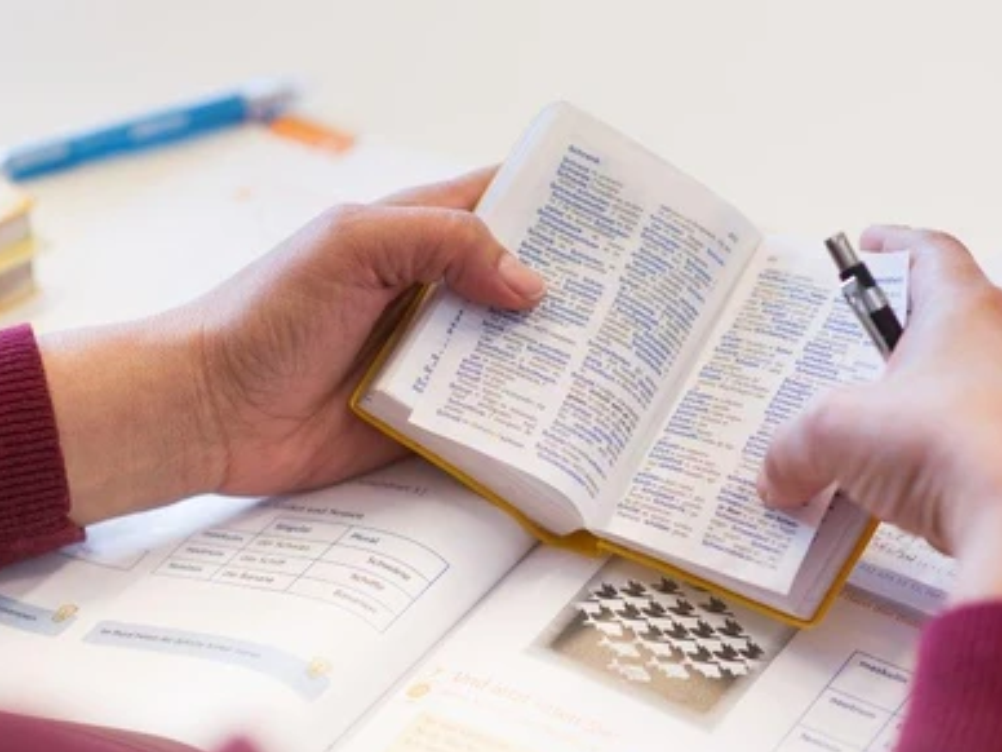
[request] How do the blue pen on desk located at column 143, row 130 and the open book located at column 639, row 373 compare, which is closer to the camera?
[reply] the open book
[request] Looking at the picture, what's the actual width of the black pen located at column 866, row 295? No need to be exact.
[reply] 1 cm
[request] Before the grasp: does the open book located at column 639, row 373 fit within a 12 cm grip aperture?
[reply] no
